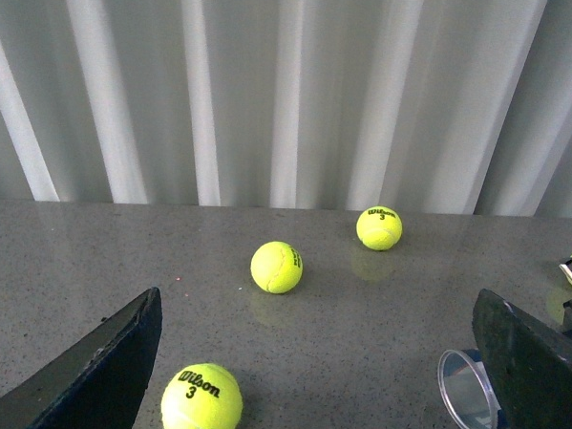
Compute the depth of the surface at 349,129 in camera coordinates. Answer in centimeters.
65.6 cm
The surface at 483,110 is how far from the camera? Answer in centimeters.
62.3 cm
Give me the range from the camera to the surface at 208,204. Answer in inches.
28.2 in
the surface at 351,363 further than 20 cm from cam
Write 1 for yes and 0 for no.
1
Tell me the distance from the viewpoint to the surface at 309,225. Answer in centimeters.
66.4 cm
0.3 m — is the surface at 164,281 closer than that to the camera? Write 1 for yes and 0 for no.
0
